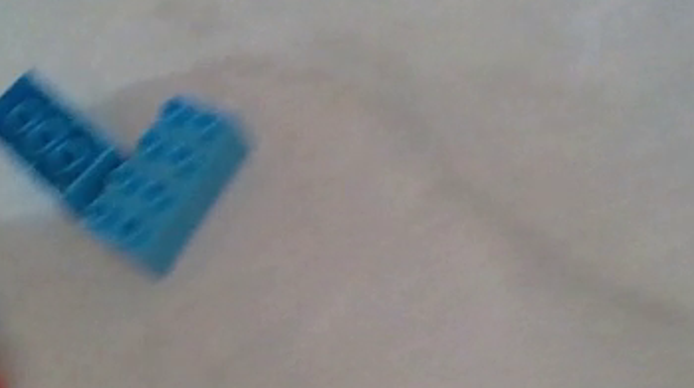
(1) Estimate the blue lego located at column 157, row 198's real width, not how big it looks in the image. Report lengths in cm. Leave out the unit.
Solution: 3.4
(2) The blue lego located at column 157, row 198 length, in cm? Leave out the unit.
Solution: 6.2
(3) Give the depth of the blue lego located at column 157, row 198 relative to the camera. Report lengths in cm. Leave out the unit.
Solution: 28.1
